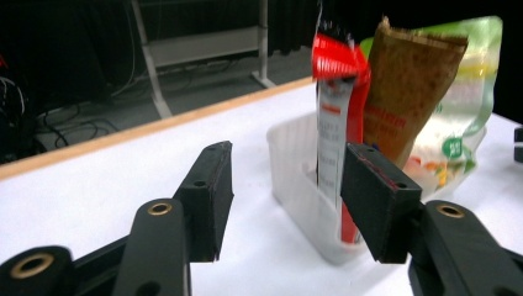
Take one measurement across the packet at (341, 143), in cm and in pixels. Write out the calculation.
Physical size ≈ 17.6 cm
Edge pixels: (341, 26), (341, 238)
Size in pixels = 238 − 26 = 212 px
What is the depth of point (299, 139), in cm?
32.8
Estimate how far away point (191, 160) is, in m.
0.388
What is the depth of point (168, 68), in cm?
207.6
